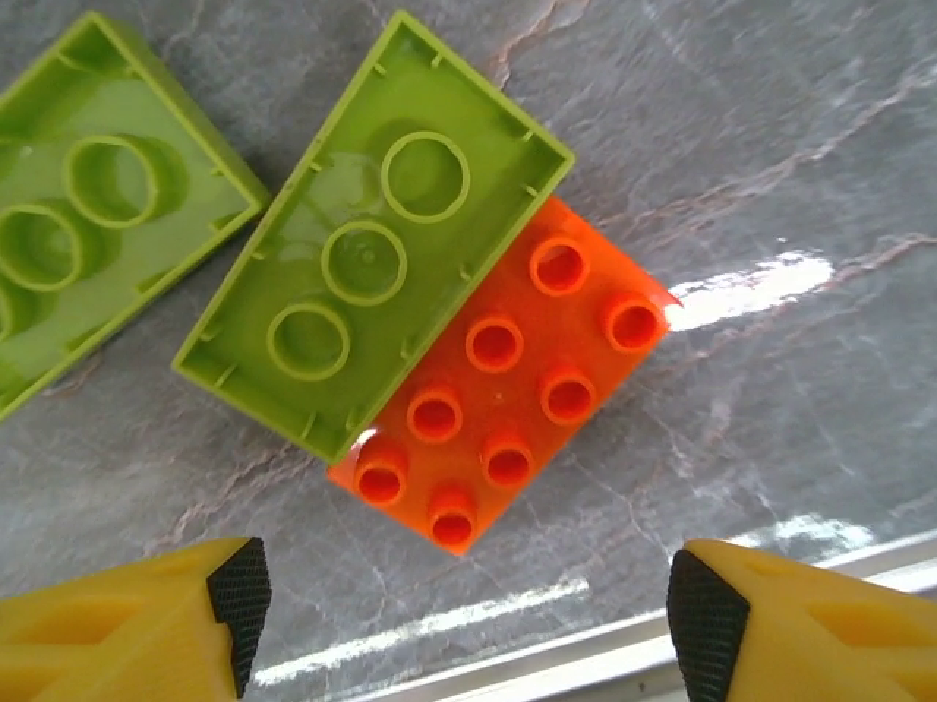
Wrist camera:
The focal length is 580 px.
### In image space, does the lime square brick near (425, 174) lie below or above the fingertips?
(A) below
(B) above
(B) above

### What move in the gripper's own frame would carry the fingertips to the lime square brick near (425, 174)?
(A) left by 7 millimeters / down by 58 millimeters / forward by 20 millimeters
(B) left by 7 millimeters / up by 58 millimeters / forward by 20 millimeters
(B) left by 7 millimeters / up by 58 millimeters / forward by 20 millimeters

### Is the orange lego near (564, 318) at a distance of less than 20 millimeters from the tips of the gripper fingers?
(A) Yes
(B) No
(B) No

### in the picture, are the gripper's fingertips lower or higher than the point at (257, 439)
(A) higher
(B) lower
(B) lower

